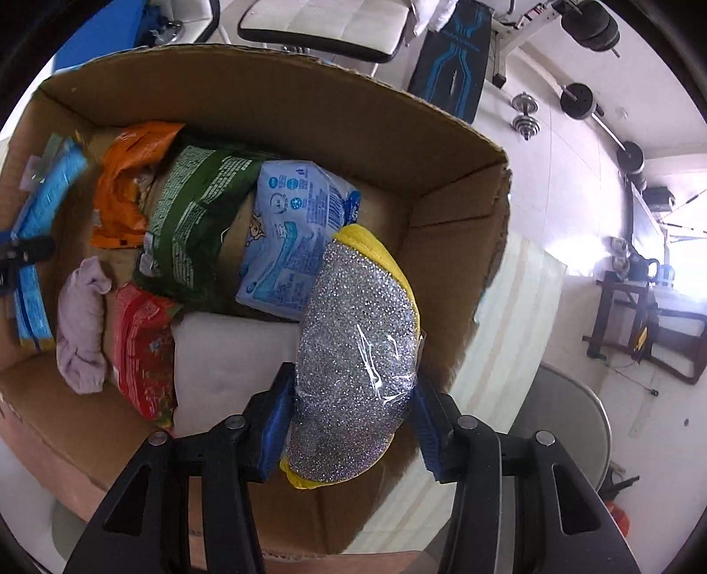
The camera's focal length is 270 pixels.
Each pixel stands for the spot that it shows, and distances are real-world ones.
Prompt: Give an estimate of the distance between the spot at pixel (516, 145) and the spot at pixel (461, 472). Answer in a sentence.
Response: The 3D distance between the spot at pixel (516, 145) and the spot at pixel (461, 472) comes to 1389 millimetres.

Prompt: which is deeper the spot at pixel (409, 259) or the spot at pixel (336, 288)
Answer in a sentence.
Response: Of the spot at pixel (409, 259) and the spot at pixel (336, 288), the camera is farther from the spot at pixel (409, 259).

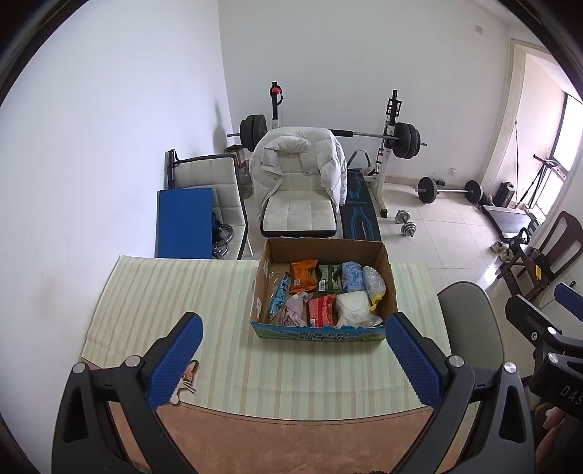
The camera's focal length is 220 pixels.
Prompt: Give an estimate of the distance between the spot at pixel (124, 289) and the spot at pixel (452, 325). Answer in a sentence.
Response: The 3D distance between the spot at pixel (124, 289) and the spot at pixel (452, 325) comes to 1086 millimetres.

Prompt: which is deeper the spot at pixel (446, 201) or the spot at pixel (170, 159)
Answer in a sentence.
Response: Of the spot at pixel (446, 201) and the spot at pixel (170, 159), the camera is farther from the spot at pixel (446, 201).

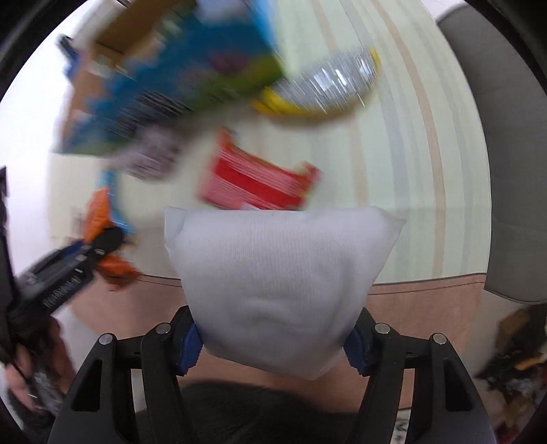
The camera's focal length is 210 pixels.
Prompt: Give an estimate of the distance between the spot at pixel (200, 369) and the spot at pixel (316, 326). Answer in a sentence.
Response: The 3D distance between the spot at pixel (200, 369) and the spot at pixel (316, 326) comes to 337 millimetres.

Prompt: which is deeper the spot at pixel (197, 243) or the spot at pixel (391, 133)
Answer in a sentence.
Response: Of the spot at pixel (197, 243) and the spot at pixel (391, 133), the camera is farther from the spot at pixel (391, 133).

